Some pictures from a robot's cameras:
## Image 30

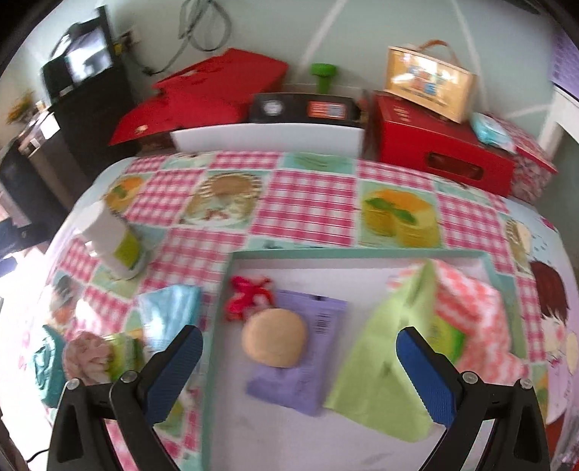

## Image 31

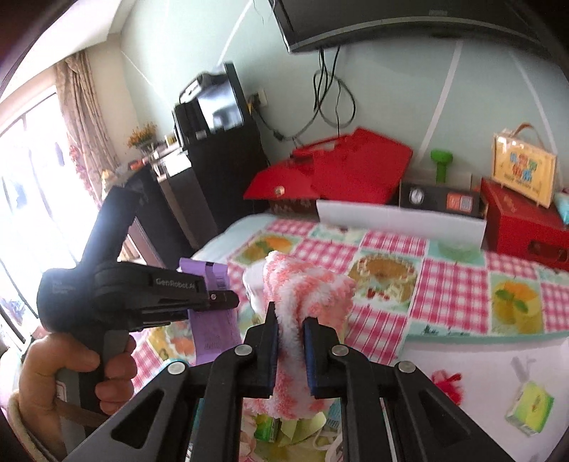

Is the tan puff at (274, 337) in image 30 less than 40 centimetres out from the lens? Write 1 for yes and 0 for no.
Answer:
1
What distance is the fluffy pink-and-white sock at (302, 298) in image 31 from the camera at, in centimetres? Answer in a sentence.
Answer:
The fluffy pink-and-white sock at (302, 298) in image 31 sits 11.1 centimetres from the camera.
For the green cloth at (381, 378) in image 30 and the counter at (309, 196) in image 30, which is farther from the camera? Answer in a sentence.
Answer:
Checking the green cloth at (381, 378) in image 30 against the counter at (309, 196) in image 30, the farther from the camera turns out to be the counter.
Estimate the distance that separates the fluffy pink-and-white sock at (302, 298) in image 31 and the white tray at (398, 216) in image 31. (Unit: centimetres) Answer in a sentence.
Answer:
The estimated distance from the white tray at (398, 216) in image 31 to the fluffy pink-and-white sock at (302, 298) in image 31 is 38.9 centimetres.
